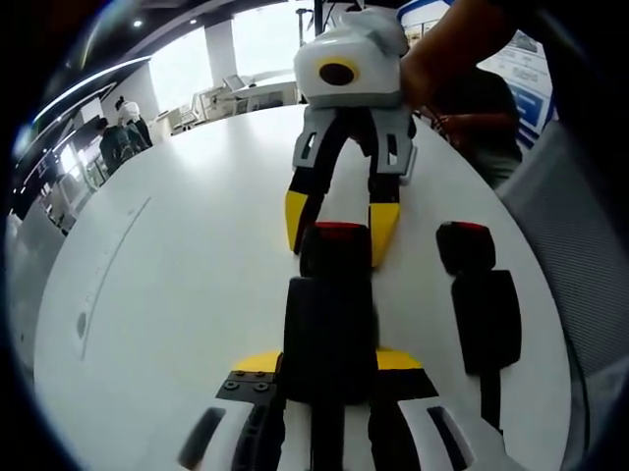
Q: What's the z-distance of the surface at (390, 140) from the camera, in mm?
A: 135 mm.
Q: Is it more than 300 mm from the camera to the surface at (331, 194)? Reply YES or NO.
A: NO.
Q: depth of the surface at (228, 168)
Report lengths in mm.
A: 281 mm.
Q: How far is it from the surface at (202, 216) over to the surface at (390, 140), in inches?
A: 8.4 in.
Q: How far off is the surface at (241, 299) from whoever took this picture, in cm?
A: 15.1 cm.
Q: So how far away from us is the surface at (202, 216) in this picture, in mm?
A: 214 mm.
